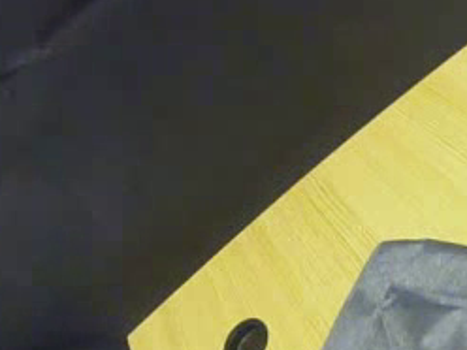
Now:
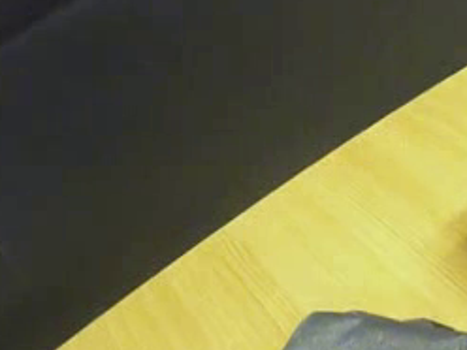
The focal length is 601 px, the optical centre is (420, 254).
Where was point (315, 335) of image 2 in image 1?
[384, 265]
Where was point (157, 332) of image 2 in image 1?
[252, 275]
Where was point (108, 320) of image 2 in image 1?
[210, 269]
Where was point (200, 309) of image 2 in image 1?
[290, 250]
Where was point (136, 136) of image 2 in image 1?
[207, 94]
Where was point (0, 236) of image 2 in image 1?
[92, 199]
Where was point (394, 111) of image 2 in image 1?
out of view
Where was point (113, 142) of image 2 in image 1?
[186, 101]
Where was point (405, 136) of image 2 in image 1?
out of view
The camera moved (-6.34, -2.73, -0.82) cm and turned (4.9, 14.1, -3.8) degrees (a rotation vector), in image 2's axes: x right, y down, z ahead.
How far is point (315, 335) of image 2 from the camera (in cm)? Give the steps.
Match in image 1: (384, 265)
Lens distortion: too large to triangulate
Depth ≈ 49.0 cm
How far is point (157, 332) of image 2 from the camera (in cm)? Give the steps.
Match in image 1: (252, 275)
Lens distortion: too large to triangulate
Depth ≈ 57.5 cm
